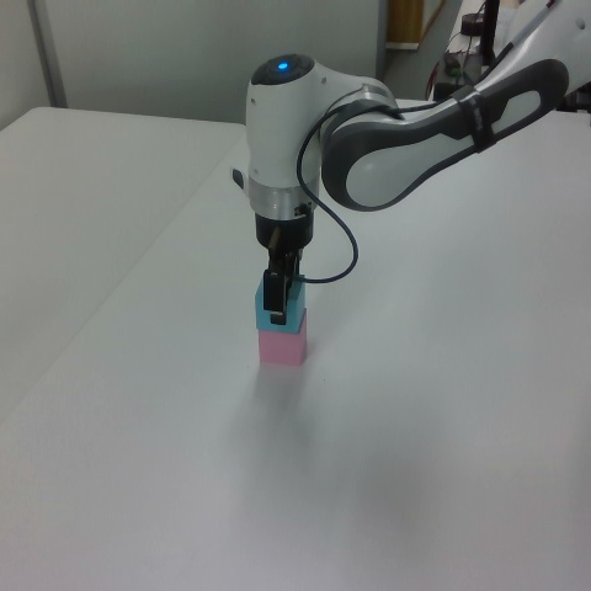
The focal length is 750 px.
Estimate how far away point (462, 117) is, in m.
0.753
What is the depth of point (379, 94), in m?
0.834
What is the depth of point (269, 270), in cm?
98.6
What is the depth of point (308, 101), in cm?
81.8
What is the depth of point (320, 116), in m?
0.844
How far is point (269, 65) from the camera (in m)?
0.833
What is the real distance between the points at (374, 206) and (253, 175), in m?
0.166
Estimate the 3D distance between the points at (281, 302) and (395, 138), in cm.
27.9
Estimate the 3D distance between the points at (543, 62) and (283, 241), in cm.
35.2
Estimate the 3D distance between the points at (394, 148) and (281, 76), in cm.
14.8
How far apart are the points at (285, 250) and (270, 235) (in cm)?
2.8
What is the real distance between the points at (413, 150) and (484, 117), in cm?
7.7
